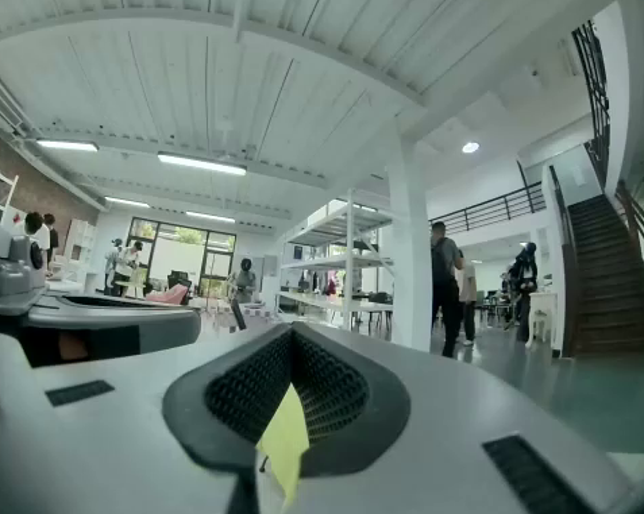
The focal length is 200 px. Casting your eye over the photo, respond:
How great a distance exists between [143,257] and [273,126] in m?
4.498

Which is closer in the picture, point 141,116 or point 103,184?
point 141,116

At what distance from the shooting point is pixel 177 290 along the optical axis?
319.9 centimetres

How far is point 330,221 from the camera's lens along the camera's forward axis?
6.917 ft

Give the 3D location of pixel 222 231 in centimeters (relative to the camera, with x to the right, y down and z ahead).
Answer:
(-254.4, -61.3, 478.7)

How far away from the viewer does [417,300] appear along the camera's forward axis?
5.150 ft

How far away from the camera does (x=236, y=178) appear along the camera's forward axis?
125.05 inches

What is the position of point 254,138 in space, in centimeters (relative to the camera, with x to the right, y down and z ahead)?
(-80.2, -144.2, 212.4)

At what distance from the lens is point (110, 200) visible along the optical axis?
3.170 metres

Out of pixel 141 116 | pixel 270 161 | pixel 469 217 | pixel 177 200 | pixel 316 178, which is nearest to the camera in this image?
pixel 141 116

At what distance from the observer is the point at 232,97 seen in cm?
148.7

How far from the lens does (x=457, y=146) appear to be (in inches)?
203.49

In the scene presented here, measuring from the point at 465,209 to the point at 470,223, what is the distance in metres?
0.504

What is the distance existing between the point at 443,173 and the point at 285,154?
5.854m

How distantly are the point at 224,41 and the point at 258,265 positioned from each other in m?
4.811

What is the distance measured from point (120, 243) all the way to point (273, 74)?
15.869 feet

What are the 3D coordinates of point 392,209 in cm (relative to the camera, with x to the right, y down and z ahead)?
(64.7, -41.7, 180.8)

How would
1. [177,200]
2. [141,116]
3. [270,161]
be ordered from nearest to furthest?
[141,116] < [270,161] < [177,200]

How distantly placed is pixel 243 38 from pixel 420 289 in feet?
7.337

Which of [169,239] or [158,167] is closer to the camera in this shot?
[158,167]

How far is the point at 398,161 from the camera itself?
5.720 ft

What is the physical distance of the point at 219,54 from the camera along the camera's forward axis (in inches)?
39.91

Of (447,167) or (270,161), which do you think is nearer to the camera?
(270,161)
